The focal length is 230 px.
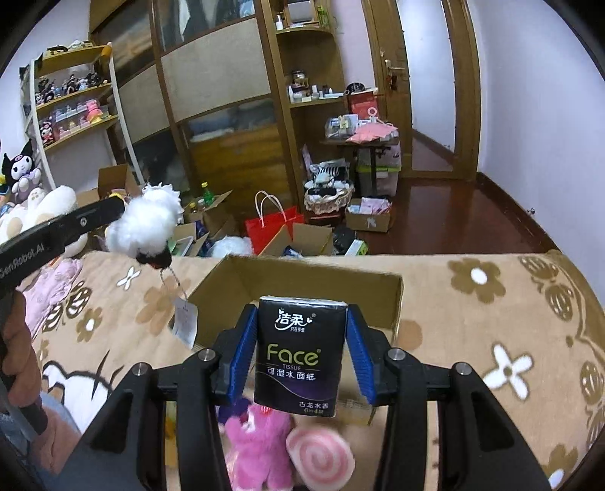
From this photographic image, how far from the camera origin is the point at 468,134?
1389 millimetres

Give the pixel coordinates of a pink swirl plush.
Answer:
(321, 457)

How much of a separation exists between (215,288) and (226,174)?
129.0cm

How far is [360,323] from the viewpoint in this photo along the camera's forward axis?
96mm

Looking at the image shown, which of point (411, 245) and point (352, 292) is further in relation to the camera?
point (411, 245)

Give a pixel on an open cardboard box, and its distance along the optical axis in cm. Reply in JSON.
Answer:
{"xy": [303, 272], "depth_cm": 28.8}

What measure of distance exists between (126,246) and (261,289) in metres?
0.237

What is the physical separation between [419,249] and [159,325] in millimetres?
1160

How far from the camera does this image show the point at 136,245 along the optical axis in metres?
0.140

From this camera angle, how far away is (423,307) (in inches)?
12.35

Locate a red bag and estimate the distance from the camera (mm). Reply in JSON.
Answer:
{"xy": [272, 226], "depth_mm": 899}

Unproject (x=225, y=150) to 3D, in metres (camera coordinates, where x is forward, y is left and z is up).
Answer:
(1.324, 0.482, 0.635)

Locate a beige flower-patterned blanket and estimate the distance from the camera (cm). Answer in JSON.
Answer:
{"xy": [473, 302], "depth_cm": 29.1}

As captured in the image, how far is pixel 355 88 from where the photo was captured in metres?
1.283

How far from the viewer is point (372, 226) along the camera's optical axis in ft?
3.922

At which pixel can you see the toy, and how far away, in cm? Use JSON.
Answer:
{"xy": [142, 226], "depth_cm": 14.0}

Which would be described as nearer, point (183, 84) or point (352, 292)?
point (352, 292)

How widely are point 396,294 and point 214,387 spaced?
0.738 feet

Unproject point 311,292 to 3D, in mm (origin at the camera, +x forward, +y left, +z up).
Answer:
(306, -13, -56)

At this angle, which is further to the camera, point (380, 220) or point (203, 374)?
point (380, 220)

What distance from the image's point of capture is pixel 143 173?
4.739 feet

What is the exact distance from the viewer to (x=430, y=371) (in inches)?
2.70
